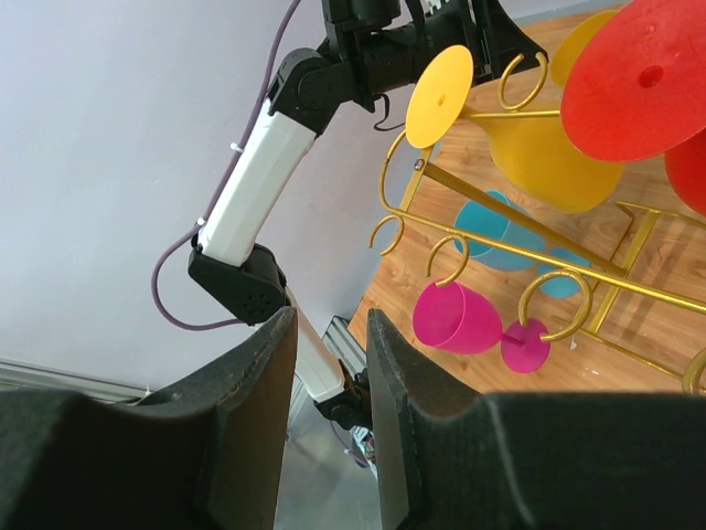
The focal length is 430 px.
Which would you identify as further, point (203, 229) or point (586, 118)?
point (203, 229)

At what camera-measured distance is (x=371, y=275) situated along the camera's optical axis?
1032mm

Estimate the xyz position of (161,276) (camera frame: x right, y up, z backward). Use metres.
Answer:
(-0.374, -0.028, -0.850)

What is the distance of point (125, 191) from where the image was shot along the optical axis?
2.545 feet

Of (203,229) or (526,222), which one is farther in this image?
(203,229)

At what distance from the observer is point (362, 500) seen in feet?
2.408

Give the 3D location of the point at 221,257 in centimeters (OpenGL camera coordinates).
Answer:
(-14.6, 0.5, -48.7)

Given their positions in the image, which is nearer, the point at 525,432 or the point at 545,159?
the point at 525,432

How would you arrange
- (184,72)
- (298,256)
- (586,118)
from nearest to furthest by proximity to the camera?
(586,118)
(184,72)
(298,256)

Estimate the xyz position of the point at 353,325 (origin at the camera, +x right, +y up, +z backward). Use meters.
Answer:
(0.008, -0.139, -0.953)

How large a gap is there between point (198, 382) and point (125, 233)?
32.29 inches

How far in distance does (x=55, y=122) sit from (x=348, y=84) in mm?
568

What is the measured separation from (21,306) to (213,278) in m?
0.537

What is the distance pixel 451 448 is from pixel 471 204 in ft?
1.630

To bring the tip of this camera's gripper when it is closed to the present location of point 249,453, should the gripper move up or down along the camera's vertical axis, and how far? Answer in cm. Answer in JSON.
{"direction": "down", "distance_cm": 1.7}

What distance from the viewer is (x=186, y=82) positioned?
29.69 inches

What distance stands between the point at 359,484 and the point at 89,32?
87.7cm

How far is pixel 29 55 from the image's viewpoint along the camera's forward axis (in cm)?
66.1

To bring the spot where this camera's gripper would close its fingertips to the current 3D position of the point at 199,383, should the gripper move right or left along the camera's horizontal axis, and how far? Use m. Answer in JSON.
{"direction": "left", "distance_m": 0.023}

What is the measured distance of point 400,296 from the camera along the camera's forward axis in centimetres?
84.5

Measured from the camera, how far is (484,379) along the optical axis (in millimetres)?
612

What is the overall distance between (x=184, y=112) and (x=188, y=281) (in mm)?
326

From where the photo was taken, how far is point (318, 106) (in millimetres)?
417

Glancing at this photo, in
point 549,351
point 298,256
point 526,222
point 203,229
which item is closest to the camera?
point 526,222

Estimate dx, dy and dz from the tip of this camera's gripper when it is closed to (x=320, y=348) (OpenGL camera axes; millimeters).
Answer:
(-36, -106, -479)

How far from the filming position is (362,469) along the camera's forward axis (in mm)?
761

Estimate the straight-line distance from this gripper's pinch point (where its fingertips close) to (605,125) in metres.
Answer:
0.149
